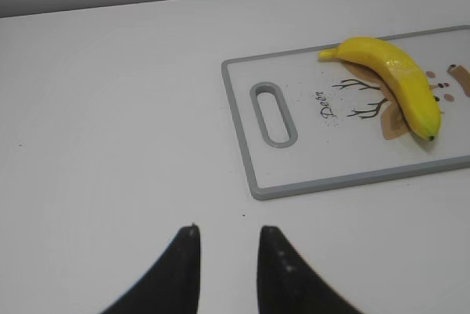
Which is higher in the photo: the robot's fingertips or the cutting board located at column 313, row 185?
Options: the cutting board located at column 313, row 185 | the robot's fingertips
the cutting board located at column 313, row 185
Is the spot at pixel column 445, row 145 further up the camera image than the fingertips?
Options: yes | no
yes
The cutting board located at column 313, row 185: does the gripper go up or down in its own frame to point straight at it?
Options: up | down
down
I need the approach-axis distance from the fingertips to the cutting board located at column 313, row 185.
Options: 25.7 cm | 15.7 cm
25.7 cm
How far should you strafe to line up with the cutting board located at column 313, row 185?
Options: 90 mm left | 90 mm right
90 mm right
